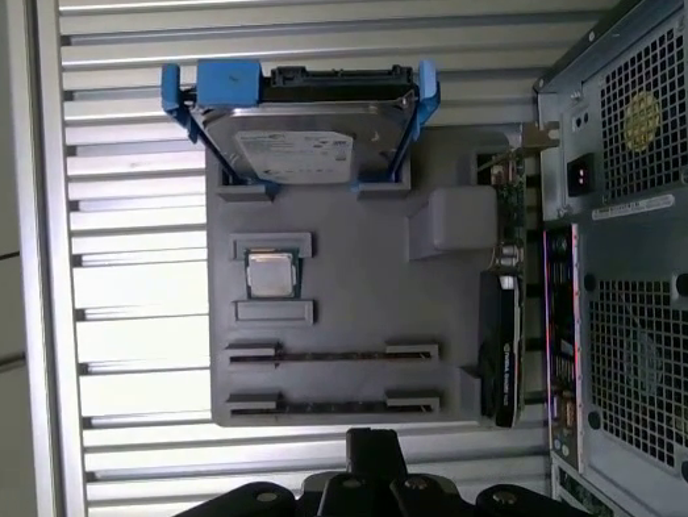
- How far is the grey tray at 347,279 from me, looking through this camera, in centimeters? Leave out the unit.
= 36.7
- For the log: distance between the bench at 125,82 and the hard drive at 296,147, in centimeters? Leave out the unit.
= 18.3
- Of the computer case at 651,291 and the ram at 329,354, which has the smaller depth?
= computer case
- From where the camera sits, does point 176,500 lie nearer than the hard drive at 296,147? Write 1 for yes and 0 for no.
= 0
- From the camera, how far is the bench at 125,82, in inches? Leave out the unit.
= 14.9
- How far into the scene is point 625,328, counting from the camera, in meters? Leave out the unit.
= 0.272
